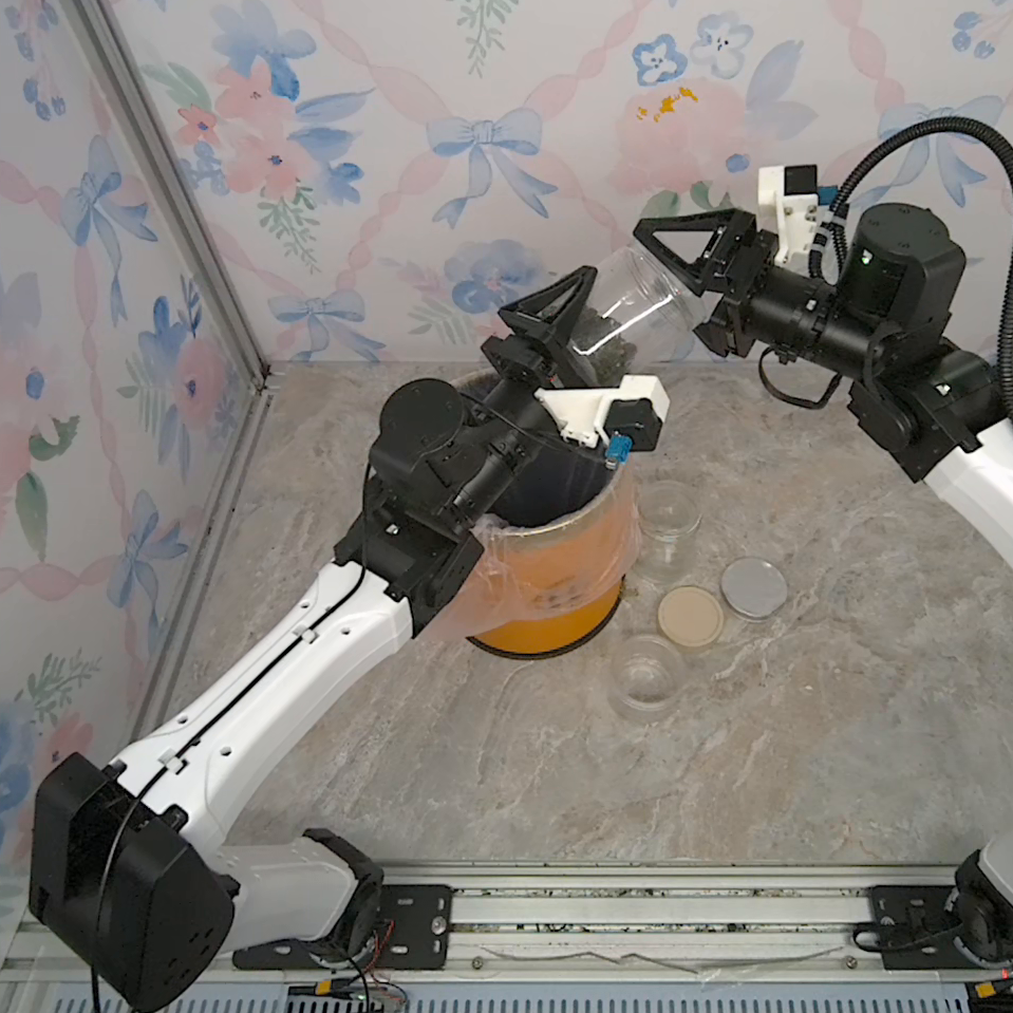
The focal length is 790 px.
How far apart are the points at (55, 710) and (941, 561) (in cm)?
103.2
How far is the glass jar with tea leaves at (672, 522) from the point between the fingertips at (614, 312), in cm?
36.1
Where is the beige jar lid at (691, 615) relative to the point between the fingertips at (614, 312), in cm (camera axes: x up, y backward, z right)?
-31.2, -32.2, 10.4
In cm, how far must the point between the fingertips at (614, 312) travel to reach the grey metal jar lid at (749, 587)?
49.0
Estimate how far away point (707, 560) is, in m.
1.02
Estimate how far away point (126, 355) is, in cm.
94.3
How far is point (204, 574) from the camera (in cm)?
103.0
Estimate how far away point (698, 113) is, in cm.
96.0
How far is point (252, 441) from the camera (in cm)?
117.2
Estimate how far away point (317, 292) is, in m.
1.16
